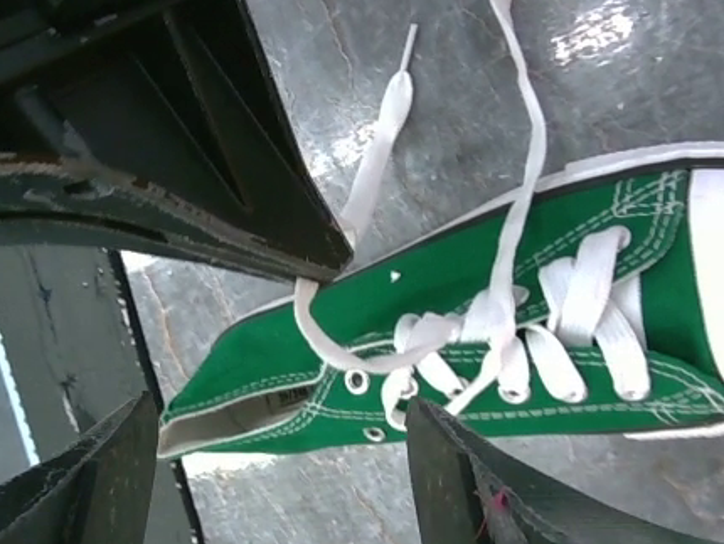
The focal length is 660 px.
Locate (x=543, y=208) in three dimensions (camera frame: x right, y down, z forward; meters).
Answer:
(0.059, -0.021, 0.229)

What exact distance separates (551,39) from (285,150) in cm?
12.5

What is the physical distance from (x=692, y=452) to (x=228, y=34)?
0.683 ft

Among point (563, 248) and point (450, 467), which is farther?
point (563, 248)

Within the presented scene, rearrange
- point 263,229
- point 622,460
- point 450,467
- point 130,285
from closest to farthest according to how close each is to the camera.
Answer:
point 450,467, point 263,229, point 622,460, point 130,285

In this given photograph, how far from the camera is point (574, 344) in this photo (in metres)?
0.205

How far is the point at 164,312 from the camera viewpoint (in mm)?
344

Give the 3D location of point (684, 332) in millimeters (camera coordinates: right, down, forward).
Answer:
(92, 18, 198)

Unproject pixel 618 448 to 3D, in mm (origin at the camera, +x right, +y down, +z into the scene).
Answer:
(95, 66, 251)

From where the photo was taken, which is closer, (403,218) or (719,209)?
(719,209)

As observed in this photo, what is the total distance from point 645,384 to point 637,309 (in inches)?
0.88

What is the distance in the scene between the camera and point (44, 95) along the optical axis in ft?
0.401

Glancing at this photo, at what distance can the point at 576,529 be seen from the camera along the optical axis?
0.257 feet

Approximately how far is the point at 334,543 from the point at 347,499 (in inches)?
1.02

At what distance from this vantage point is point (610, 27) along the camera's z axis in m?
0.240

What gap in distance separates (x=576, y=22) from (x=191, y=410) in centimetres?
20.0

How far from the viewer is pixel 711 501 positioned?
0.787 feet

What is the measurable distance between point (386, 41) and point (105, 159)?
0.167 m

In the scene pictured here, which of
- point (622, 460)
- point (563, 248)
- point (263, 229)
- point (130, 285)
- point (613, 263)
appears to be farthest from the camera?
point (130, 285)

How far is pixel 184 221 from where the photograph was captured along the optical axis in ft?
0.479

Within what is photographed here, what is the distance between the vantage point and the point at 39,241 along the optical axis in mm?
147

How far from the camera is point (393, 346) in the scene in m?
0.219

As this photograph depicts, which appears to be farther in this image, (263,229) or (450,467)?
(263,229)
